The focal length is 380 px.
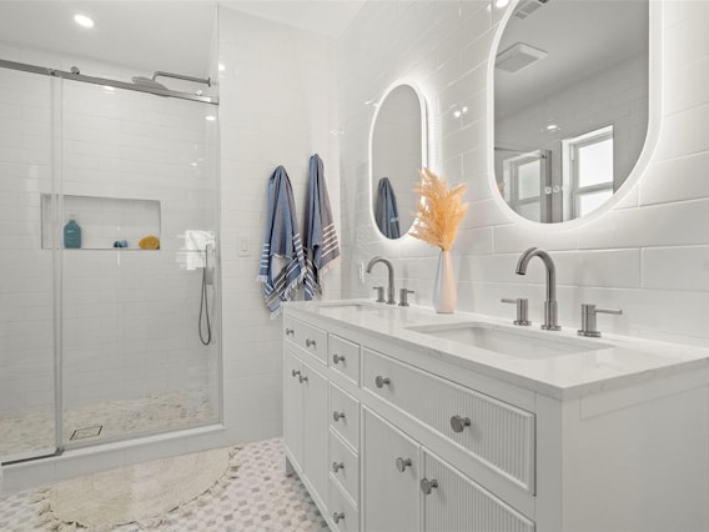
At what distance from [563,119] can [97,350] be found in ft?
9.02

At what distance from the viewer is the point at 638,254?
98 centimetres

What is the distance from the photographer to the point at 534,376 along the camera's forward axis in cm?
64

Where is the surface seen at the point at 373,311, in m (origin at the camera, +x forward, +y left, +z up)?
(1.82, -0.09, -0.22)

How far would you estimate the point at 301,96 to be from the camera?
103 inches

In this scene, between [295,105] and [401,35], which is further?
[295,105]

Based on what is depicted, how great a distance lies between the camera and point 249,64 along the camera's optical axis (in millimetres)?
2464

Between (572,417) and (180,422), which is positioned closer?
(572,417)

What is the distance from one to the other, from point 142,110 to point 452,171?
81.7 inches

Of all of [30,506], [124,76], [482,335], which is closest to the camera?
[482,335]

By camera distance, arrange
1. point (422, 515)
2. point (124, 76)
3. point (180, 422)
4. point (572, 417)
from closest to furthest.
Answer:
point (572, 417), point (422, 515), point (180, 422), point (124, 76)

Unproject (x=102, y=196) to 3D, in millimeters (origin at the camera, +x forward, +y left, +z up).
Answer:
(2467, 1632, 449)

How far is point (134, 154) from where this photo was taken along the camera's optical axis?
2.55 m

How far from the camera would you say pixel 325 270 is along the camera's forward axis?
2.55m

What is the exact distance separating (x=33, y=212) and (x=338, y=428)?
7.06 feet

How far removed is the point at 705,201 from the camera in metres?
0.86

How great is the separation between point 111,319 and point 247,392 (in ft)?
3.30

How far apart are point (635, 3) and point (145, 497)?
262 centimetres

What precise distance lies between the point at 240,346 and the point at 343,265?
86 centimetres

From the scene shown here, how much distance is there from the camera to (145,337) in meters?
2.57

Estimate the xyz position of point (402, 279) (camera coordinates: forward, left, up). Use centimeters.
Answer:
(199, -25, -7)

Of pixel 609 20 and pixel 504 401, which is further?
pixel 609 20

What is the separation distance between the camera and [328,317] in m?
1.44
